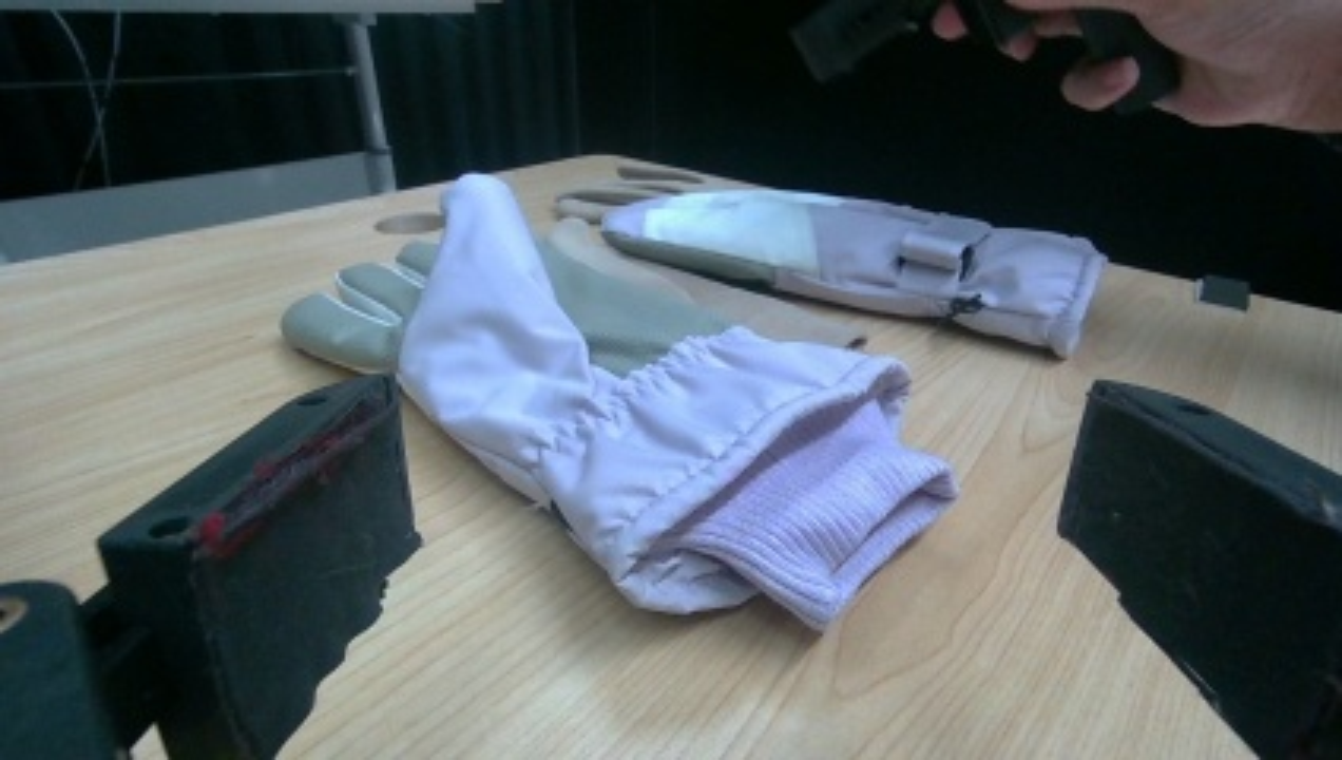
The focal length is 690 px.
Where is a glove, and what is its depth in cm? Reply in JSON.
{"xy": [878, 258], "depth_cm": 31.6}
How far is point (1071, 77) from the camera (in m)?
0.28
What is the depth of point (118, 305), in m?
0.33
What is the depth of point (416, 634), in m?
0.16
